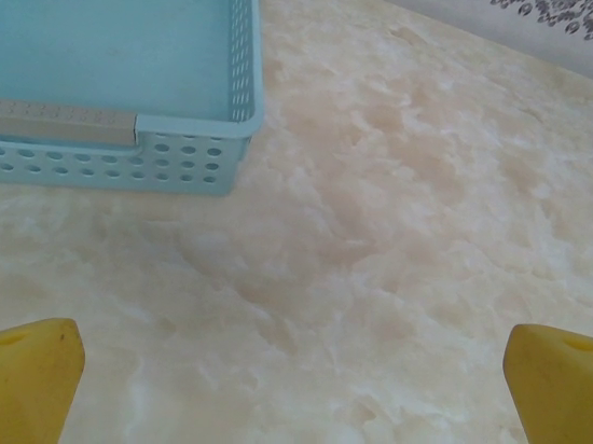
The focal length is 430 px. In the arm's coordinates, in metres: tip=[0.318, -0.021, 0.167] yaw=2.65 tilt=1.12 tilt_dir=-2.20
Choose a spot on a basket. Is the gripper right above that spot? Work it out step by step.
Basket: pixel (107, 51)
Where the gripper would land: (212, 432)
Gap right in the picture ≈ -0.117 m
Gap up in the picture ≈ 0.264 m
Picture right, in the arm's axes = (cos(yaw), sin(yaw)) = (cos(2.65), sin(2.65)) = (-0.882, 0.472)
Picture up, in the arm's axes = (-sin(yaw), cos(yaw)) = (-0.472, -0.882)
Move = gap right · picture right + gap up · picture up = -0.117 · (-0.882, 0.472) + 0.264 · (-0.472, -0.882) = (-0.021, -0.288) m
Target = tip + move = (0.318, -0.021) + (-0.021, -0.288) = (0.297, -0.309) m
Distance to move = √((-0.021)² + (-0.288)²) = 0.289 m
Lined up (within 0.02 m)? 0.289 ≥ 0.02, so no
